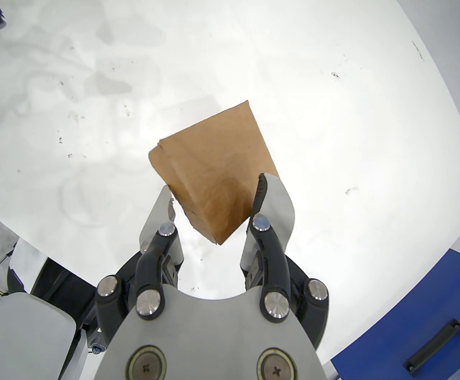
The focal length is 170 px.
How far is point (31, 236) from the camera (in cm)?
22.8
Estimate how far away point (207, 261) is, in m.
0.258
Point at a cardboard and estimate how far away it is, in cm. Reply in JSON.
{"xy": [211, 165], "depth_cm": 11.3}
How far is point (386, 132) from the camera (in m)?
0.237
